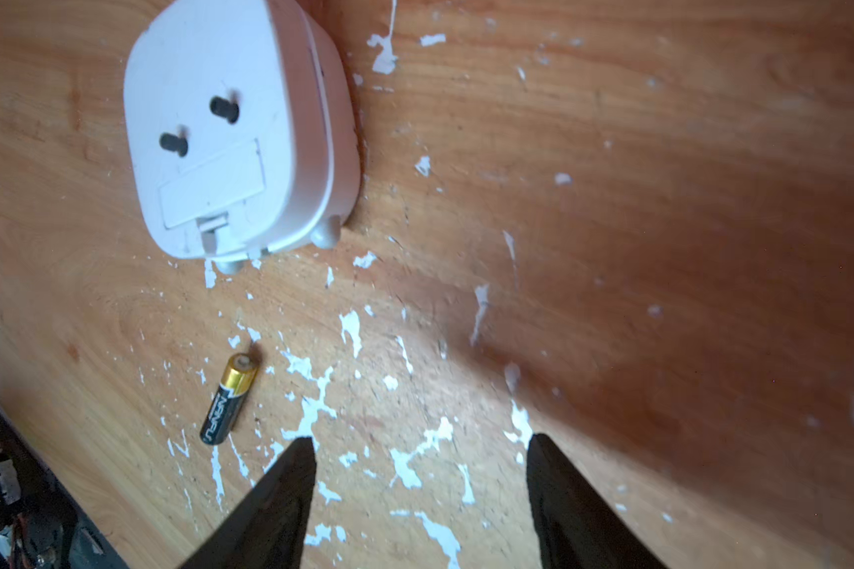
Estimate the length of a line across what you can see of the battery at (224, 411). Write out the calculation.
Physical span ≈ 5.3 cm
Opposite edges: (211, 445), (248, 352)
Span in the image = √((248 - 211)² + (445 - 352)²) = 100 px
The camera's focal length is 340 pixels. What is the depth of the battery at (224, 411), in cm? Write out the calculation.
Distance = focal length × physical span / span in the image = 340 × 5.3 / 100 = 18.0 cm
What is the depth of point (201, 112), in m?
0.123
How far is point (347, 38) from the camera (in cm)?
14.2
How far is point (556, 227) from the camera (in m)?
0.114
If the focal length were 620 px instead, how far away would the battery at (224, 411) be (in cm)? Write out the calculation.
Distance = focal length × physical span / span in the image = 620 × 5.3 / 100 = 32.9 cm
